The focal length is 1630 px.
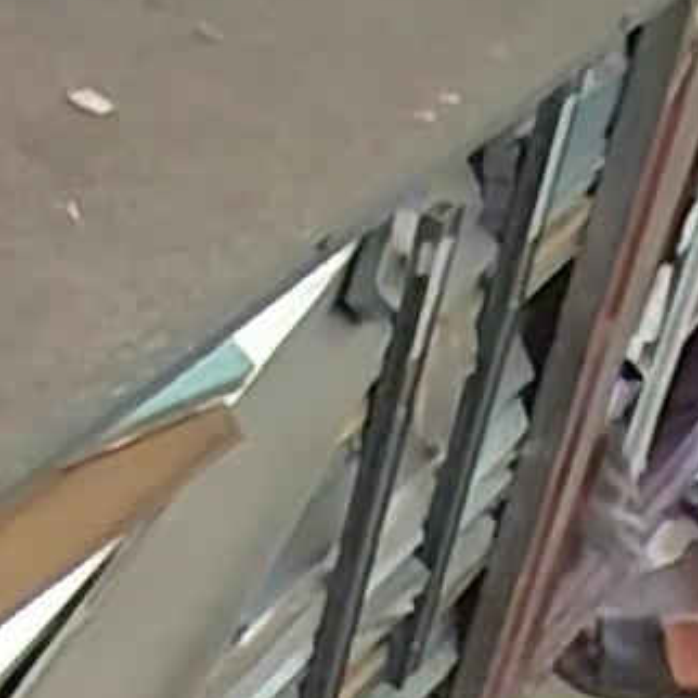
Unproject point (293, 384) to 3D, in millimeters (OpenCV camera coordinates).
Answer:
(-30, 20, 897)

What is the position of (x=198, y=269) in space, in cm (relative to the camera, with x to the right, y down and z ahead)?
(-5.7, -3.0, 62.0)

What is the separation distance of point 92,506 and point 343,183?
0.18 metres

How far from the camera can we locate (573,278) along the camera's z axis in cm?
123.8

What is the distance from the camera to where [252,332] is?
0.87 m

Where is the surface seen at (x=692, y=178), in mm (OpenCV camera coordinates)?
(261, -129, 1294)

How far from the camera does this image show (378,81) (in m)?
0.76

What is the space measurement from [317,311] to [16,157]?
26.6 cm

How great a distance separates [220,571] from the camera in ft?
2.55

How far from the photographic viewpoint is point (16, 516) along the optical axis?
678 mm

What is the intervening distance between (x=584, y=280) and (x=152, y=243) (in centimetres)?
67.0

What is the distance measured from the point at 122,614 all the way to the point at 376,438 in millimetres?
273

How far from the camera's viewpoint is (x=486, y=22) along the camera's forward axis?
82.0 cm

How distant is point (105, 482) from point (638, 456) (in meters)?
1.06

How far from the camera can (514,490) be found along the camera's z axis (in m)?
1.35

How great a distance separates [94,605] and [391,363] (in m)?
0.27

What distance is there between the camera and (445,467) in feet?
3.73

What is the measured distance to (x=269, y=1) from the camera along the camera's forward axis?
834mm
